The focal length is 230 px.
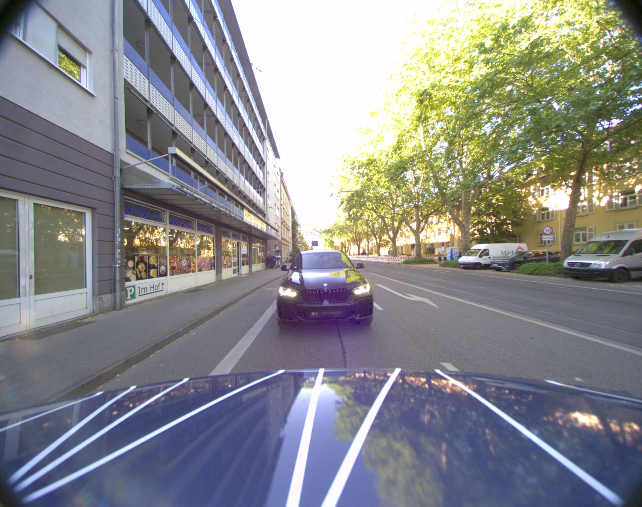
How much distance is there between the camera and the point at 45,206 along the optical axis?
4.22 metres

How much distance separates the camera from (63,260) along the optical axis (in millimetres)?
4662

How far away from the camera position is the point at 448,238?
45700mm

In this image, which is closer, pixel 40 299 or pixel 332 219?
pixel 40 299

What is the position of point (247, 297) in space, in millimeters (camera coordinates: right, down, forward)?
(-2998, 1679, 9048)

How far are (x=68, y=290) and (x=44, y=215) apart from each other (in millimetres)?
1555

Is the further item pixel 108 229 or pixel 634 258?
pixel 634 258

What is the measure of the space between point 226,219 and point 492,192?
113ft

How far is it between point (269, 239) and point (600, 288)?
2274 cm

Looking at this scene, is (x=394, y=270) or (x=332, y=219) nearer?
(x=394, y=270)

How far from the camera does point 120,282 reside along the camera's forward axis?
582 centimetres

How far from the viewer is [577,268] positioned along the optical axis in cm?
1170

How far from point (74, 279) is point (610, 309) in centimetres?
1319

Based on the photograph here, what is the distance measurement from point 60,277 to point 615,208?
3655 cm

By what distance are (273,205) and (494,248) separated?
24.3 m

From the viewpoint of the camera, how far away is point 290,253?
50.4 meters

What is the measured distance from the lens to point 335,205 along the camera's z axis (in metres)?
76.5

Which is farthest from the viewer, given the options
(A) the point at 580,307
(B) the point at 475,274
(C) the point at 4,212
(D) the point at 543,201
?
(D) the point at 543,201

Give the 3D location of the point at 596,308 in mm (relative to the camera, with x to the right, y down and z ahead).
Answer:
(7550, 1434, 6216)

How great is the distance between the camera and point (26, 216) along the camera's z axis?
4.04m

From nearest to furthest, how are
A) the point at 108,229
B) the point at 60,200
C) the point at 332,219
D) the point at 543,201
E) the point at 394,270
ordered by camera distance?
the point at 60,200 → the point at 108,229 → the point at 394,270 → the point at 543,201 → the point at 332,219

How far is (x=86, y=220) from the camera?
5086mm

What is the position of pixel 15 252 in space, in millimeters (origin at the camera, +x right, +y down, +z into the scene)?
(-5262, -57, 3862)
